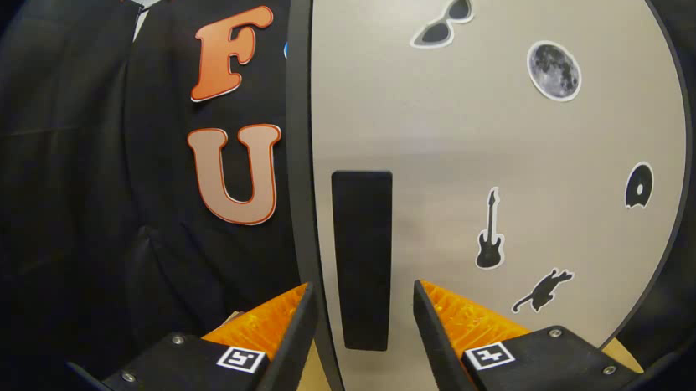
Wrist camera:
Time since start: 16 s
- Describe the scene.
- A gripper with two orange-padded fingers faces a pale grey panel that has a dark vertical rectangle on it and several black-and-white stickers. To the left, large orange and peach letters are attached to a dark fabric-like backdrop. The wide-angle lens makes the panel's edges look curved.
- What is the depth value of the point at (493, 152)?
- 0.163 m
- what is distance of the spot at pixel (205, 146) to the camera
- 0.575 m
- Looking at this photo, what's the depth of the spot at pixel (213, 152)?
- 0.577 m
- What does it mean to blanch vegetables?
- Boil briefly, then cool in ice water.
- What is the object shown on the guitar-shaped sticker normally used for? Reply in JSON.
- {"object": "guitar", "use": "playing music"}
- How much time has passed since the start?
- 16 seconds have passed since the start.
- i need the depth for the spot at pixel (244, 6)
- 0.504 m
